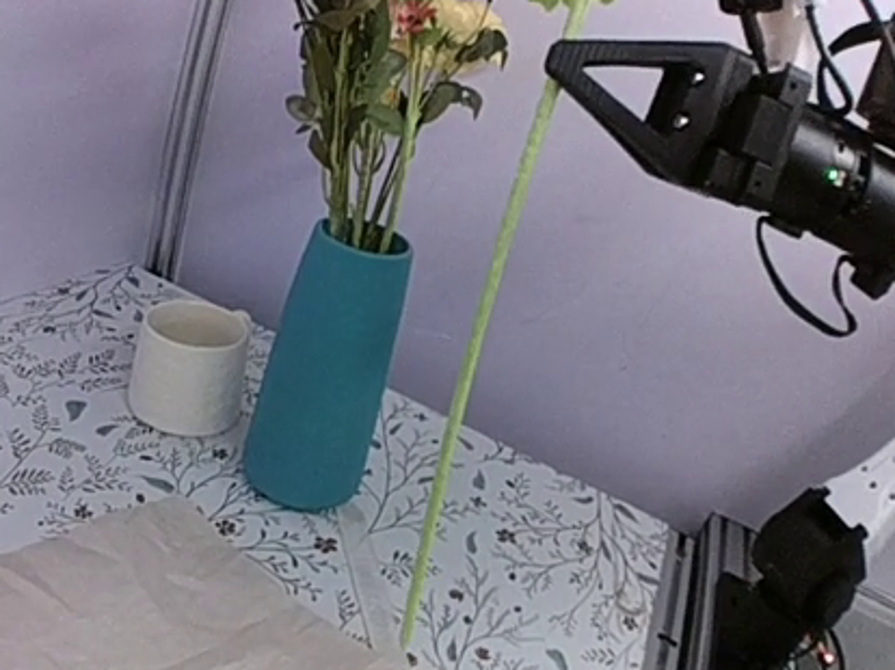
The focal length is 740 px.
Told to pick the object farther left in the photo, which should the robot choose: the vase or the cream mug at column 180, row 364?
The cream mug.
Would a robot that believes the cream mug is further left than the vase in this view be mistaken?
No.
